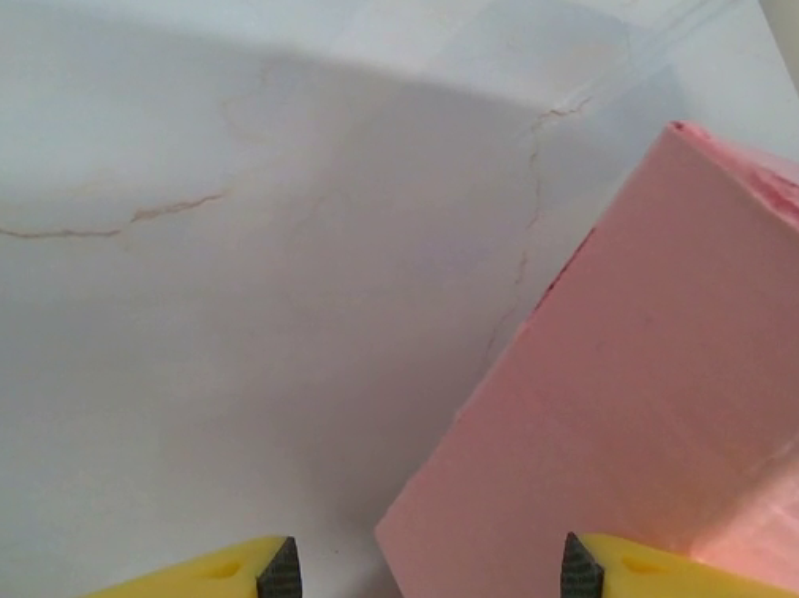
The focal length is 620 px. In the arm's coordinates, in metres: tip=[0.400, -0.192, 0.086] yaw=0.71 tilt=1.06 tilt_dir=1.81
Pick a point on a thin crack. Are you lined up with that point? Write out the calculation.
Thin crack: pixel (144, 215)
Spot straight below the gripper: (243, 588)
Error right in the image: about -0.038 m
Error up in the image: about 0.086 m
Image right, in the arm's axes = (cos(yaw), sin(yaw)) = (cos(0.71), sin(0.71)) = (0.758, 0.652)
Image up, in the arm's axes = (-sin(yaw), cos(yaw)) = (-0.652, 0.758)
Move = error right * image right + error up * image up = -0.038 * (0.758, 0.652) + 0.086 * (-0.652, 0.758) = (-0.085, 0.040) m
Goal = tip + move = (0.400, -0.192) + (-0.085, 0.040) = (0.315, -0.152) m
Length of the move = sqrt((-0.085)^2 + 0.040^2) = 0.094 m
Lined up (within 0.02 m)? 0.094 >= 0.02, so no
